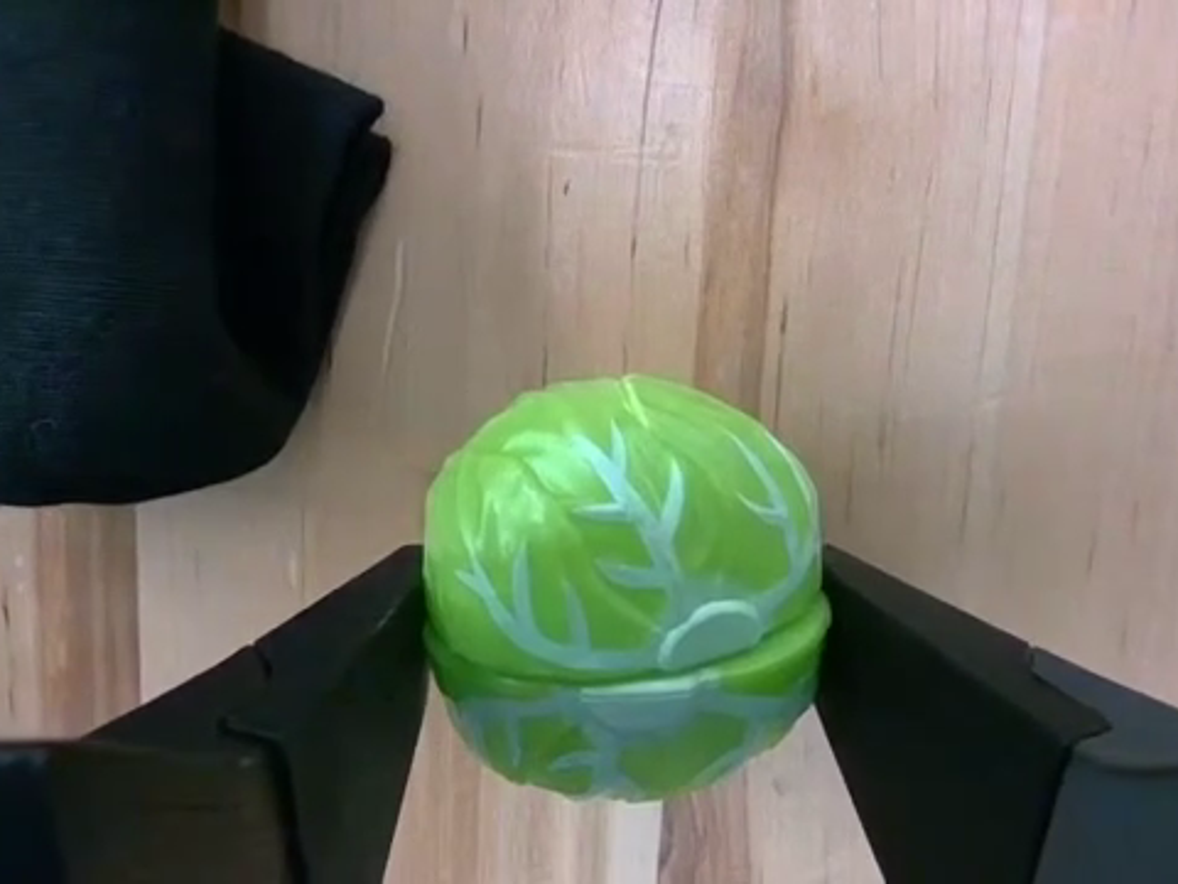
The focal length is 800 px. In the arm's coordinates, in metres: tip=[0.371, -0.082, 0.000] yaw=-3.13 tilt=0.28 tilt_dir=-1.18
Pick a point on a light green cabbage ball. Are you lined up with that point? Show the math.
Light green cabbage ball: at (627, 605)
Going straight down, the gripper lands at: (630, 588)
Error right in the image ≈ 0.000 m
Error up in the image ≈ 0.007 m (measured in the arm's xy plane; from this camera angle, the point appears below the landing spot)
Image right, in the arm's axes = (cos(yaw), sin(yaw)) = (cos(-3.13), sin(-3.13)) = (-1.000, -0.012)
Image up, in the arm's axes = (-sin(yaw), cos(yaw)) = (0.012, -1.000)
Move = error right × image right + error up × image up = 0.000 × (-1.000, -0.012) + 0.007 × (0.012, -1.000) = (0.000, -0.007) m
New position = tip + move = (0.371, -0.082) + (0.000, -0.007) = (0.371, -0.089) m
Distance to move = √(0.000² + (-0.007)²) = 0.007 m
Lined up (within 0.02 m)? 0.007 < 0.02, so yes
